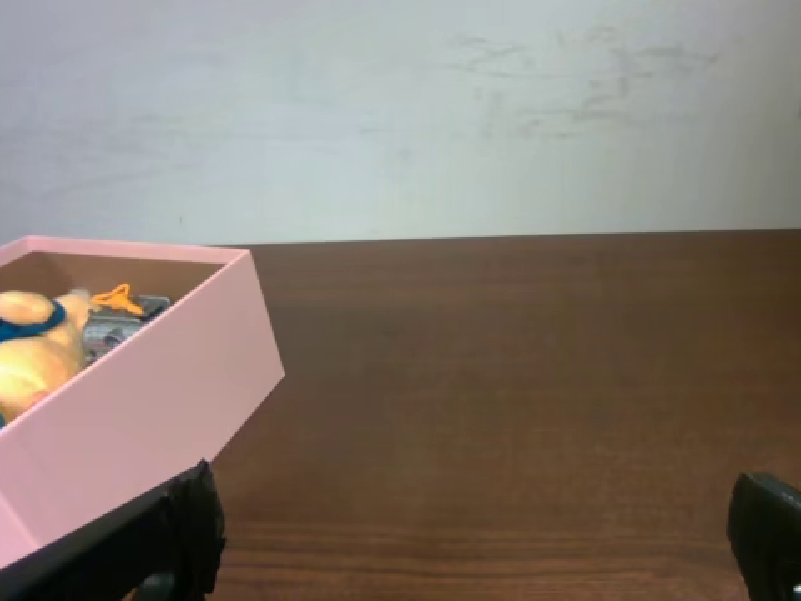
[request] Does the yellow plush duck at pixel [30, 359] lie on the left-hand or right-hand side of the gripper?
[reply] left
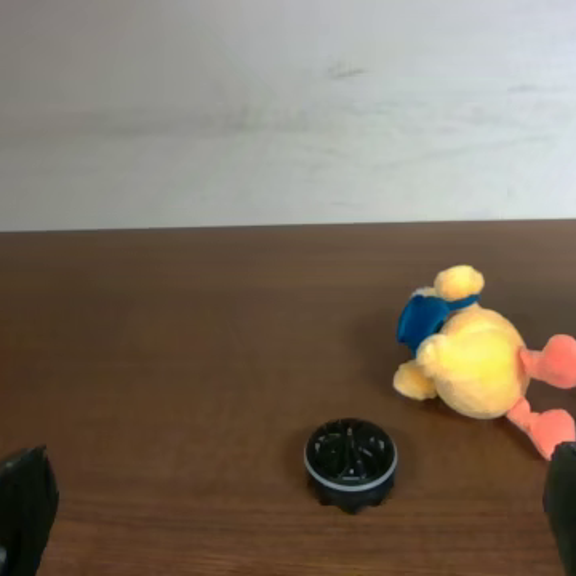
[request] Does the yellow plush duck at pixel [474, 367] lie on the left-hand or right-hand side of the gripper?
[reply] right
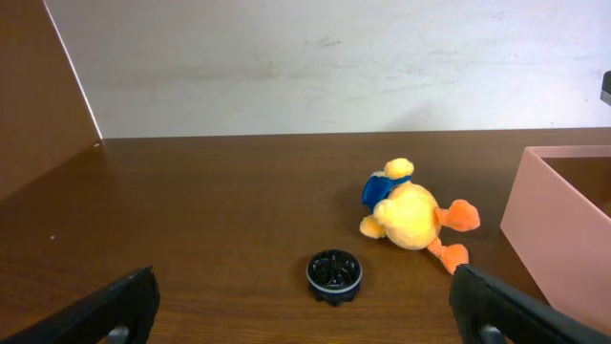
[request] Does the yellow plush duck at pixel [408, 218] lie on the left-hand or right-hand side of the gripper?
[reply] right
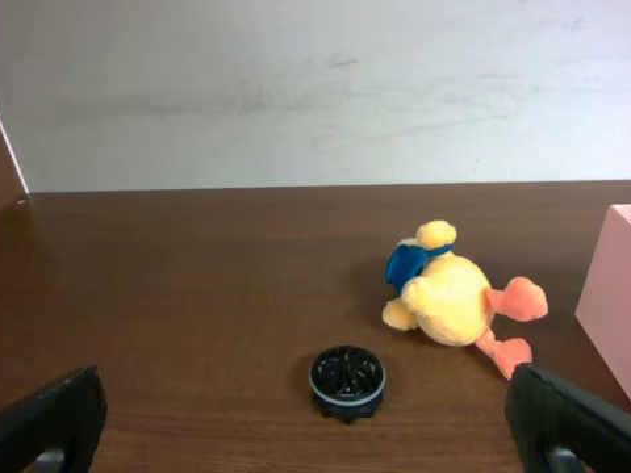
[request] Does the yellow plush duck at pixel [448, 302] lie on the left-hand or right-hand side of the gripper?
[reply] right
